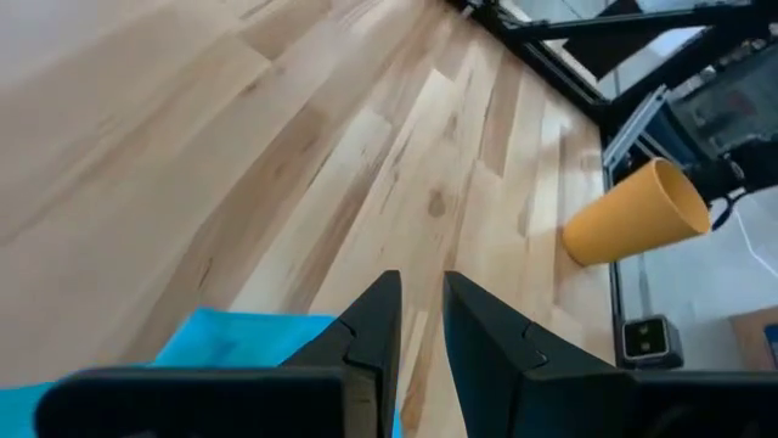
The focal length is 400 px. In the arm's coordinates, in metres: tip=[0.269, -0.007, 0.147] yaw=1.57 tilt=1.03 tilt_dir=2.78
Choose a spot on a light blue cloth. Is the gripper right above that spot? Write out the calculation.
Light blue cloth: pixel (223, 340)
Going straight down, the gripper lands at: (265, 391)
Offset right in the picture ≈ -0.032 m
Offset up in the picture ≈ 0.021 m
Picture right, in the arm's axes = (cos(yaw), sin(yaw)) = (cos(1.57), sin(1.57)) = (0.001, 1.000)
Picture up, in the arm's axes = (-sin(yaw), cos(yaw)) = (-1.000, 0.001)
Move = offset right * picture right + offset up * picture up = -0.032 * (0.001, 1.000) + 0.021 * (-1.000, 0.001) = (-0.021, -0.032) m
New position = tip + move = (0.269, -0.007) + (-0.021, -0.032) = (0.248, -0.039) m
Distance to move = sqrt((-0.021)^2 + (-0.032)^2) = 0.038 m
Lined up (within 0.02 m)? 0.038 >= 0.02, so no
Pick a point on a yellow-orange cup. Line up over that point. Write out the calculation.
Yellow-orange cup: pixel (649, 213)
Going straight down, the gripper lands at: (265, 391)
Offset right in the picture ≈ 0.312 m
Offset up in the picture ≈ 0.173 m
Picture right, in the arm's axes = (cos(yaw), sin(yaw)) = (cos(1.57), sin(1.57)) = (0.001, 1.000)
Picture up, in the arm's axes = (-sin(yaw), cos(yaw)) = (-1.000, 0.001)
Move = offset right * picture right + offset up * picture up = 0.312 * (0.001, 1.000) + 0.173 * (-1.000, 0.001) = (-0.173, 0.312) m
New position = tip + move = (0.269, -0.007) + (-0.173, 0.312) = (0.096, 0.305) m
Distance to move = sqrt((-0.173)^2 + 0.312^2) = 0.357 m
Lined up before the move (within 0.02 m)? 0.357 >= 0.02, so no
